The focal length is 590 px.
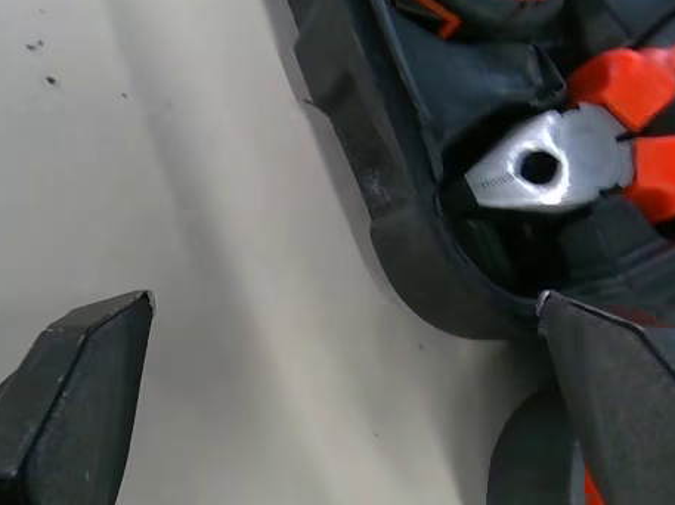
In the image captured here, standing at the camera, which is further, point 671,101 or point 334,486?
point 671,101

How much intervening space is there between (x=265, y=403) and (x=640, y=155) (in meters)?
0.099

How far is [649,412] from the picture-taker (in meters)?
0.075

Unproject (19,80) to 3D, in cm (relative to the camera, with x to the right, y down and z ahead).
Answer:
(-6.3, -3.4, 11.3)

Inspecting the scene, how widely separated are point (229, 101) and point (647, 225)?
9.7 centimetres

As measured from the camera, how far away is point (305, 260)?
0.430ft

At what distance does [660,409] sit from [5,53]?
128 mm

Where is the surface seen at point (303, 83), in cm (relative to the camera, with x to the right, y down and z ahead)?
(-0.8, -4.1, 14.3)

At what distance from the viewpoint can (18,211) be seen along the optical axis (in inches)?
4.18

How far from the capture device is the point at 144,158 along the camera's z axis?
12.1 cm

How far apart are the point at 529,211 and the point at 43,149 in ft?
0.326

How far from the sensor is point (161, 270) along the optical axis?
11.6 cm

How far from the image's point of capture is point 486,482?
0.449 ft

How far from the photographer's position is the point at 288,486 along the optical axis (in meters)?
0.115

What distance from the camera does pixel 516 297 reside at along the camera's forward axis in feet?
0.403

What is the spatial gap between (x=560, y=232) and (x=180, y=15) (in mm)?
98

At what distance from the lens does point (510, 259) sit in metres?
0.134

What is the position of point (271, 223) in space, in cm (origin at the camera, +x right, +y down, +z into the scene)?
(-1.5, -0.6, 13.0)

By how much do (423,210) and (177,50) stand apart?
0.065 metres
